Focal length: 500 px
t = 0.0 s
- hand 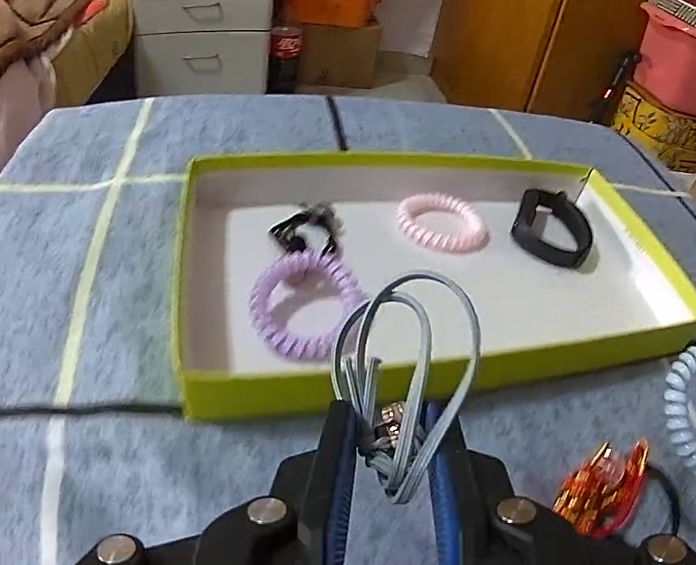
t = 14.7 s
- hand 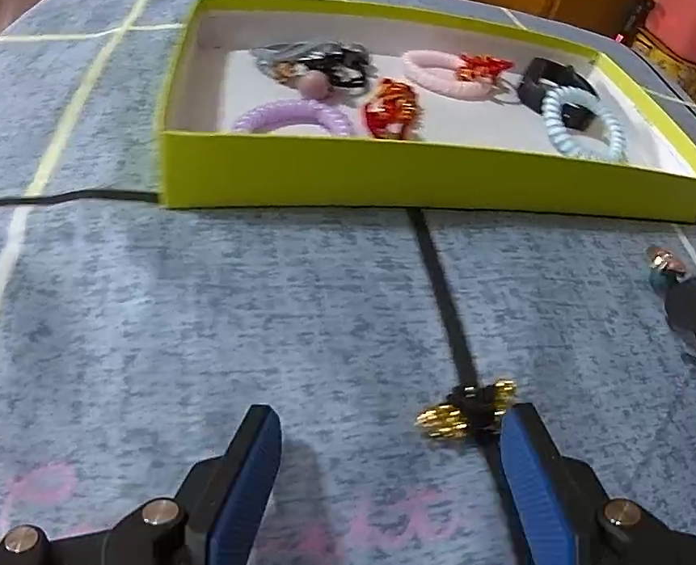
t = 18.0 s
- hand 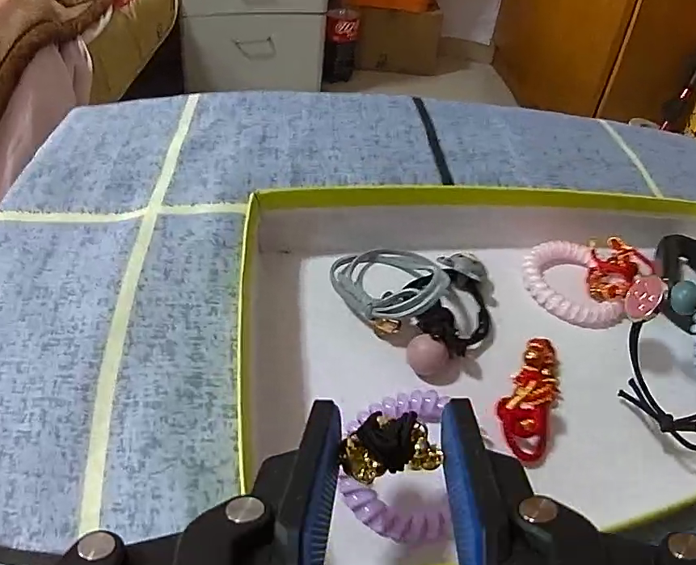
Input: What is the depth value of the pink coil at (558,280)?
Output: The pink coil at (558,280) appears at a camera distance of 22.2 centimetres.
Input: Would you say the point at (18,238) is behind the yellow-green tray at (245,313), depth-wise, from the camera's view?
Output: yes
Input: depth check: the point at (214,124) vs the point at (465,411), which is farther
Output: Checking the point at (214,124) against the point at (465,411), the farther from the camera turns out to be the point at (214,124).
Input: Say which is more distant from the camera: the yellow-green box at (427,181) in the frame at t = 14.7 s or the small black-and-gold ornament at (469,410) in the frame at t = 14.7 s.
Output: When the yellow-green box at (427,181) in the frame at t = 14.7 s and the small black-and-gold ornament at (469,410) in the frame at t = 14.7 s are compared by camera distance, the farther is the yellow-green box.
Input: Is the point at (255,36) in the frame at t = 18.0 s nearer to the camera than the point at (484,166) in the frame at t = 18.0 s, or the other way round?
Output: Of the two, the point at (484,166) in the frame at t = 18.0 s and the point at (255,36) in the frame at t = 18.0 s, the one nearest the camera is the point at (484,166) in the frame at t = 18.0 s.
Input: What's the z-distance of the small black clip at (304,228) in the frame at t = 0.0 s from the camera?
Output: From the lens, the small black clip at (304,228) in the frame at t = 0.0 s is about 28.4 centimetres away.
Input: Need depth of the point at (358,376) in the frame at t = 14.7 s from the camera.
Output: The scene depth at the point at (358,376) in the frame at t = 14.7 s is 14.6 centimetres.
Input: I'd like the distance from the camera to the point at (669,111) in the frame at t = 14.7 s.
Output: In camera coordinates, the point at (669,111) in the frame at t = 14.7 s has a depth of 33.7 centimetres.
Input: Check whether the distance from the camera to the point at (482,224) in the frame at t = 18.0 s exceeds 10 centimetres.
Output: yes
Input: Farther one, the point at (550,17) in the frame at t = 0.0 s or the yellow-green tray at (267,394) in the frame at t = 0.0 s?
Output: Depth comparison of the point at (550,17) in the frame at t = 0.0 s and the yellow-green tray at (267,394) in the frame at t = 0.0 s: the farther is the point at (550,17) in the frame at t = 0.0 s.
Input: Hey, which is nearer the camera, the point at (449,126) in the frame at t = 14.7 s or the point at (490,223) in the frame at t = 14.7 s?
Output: Of the point at (490,223) in the frame at t = 14.7 s and the point at (449,126) in the frame at t = 14.7 s, the one nearer the lens is the point at (490,223) in the frame at t = 14.7 s.
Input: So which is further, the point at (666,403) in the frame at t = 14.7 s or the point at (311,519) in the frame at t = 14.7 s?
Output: As for the point at (666,403) in the frame at t = 14.7 s and the point at (311,519) in the frame at t = 14.7 s, the farther away is the point at (666,403) in the frame at t = 14.7 s.
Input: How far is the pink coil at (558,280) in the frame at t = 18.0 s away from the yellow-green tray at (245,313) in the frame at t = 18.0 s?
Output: The distance separating the pink coil at (558,280) in the frame at t = 18.0 s and the yellow-green tray at (245,313) in the frame at t = 18.0 s is roughly 14.7 centimetres.
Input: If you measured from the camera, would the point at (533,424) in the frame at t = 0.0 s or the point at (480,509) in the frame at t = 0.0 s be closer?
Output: For the point at (533,424) in the frame at t = 0.0 s versus the point at (480,509) in the frame at t = 0.0 s, closer to the camera is the point at (480,509) in the frame at t = 0.0 s.
